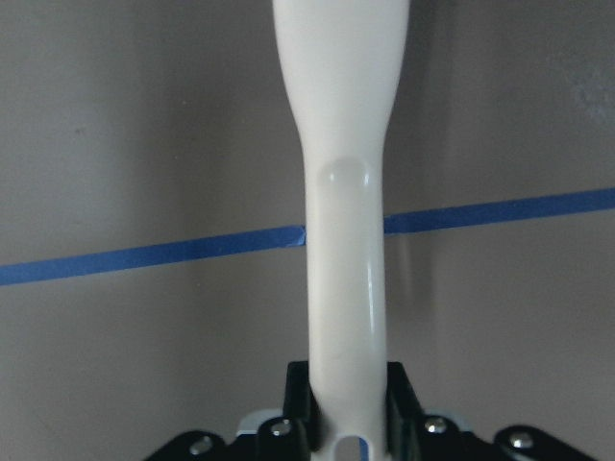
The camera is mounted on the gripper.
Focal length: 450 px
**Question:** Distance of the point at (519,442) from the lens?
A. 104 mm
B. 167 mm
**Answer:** A

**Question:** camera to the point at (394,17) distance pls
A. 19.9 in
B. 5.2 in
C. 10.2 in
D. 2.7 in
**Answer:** B

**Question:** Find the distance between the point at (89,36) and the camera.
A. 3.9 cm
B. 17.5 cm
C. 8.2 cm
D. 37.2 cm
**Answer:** B

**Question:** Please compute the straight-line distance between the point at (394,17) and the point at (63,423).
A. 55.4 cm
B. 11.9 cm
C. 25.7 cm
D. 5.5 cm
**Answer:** C

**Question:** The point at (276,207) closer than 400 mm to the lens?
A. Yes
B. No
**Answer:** A

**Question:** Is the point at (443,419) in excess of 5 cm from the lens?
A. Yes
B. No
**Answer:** A

